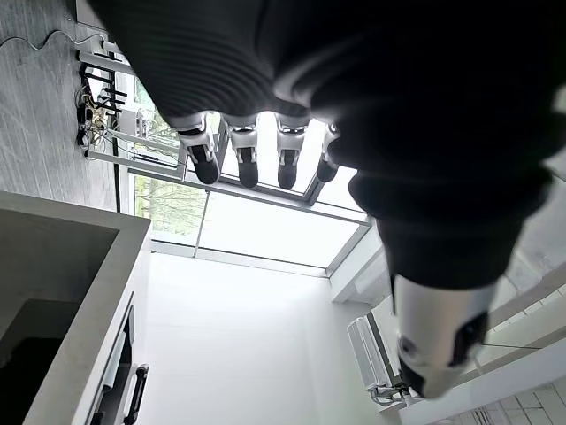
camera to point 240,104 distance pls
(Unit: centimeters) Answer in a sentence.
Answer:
The camera sees point 240,104 at a depth of 8.3 cm.
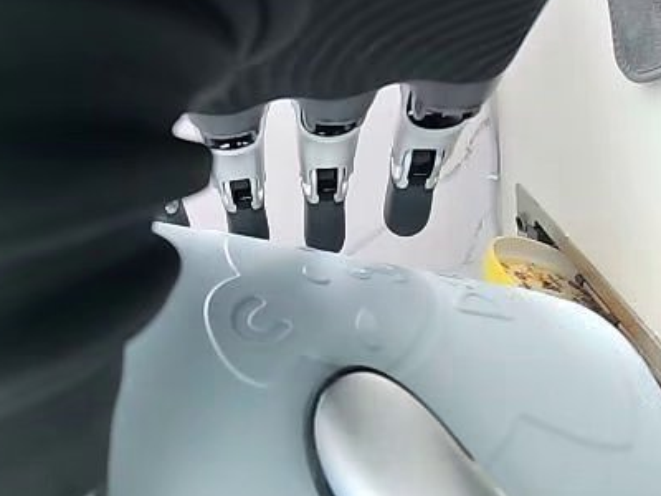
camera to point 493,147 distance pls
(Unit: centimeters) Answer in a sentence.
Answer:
The camera sees point 493,147 at a depth of 78.3 cm.
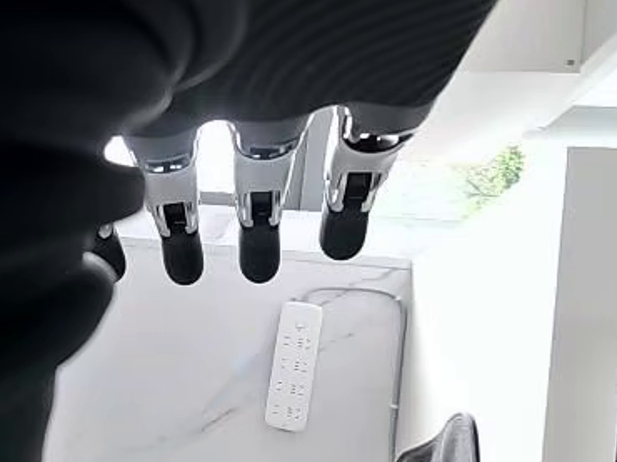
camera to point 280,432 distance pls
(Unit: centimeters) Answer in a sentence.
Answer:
The camera sees point 280,432 at a depth of 76.7 cm.
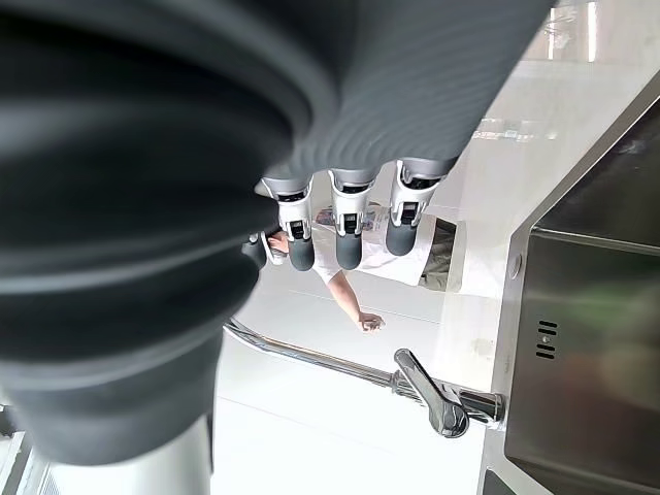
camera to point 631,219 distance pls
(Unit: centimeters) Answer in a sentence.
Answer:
The camera sees point 631,219 at a depth of 36.6 cm.
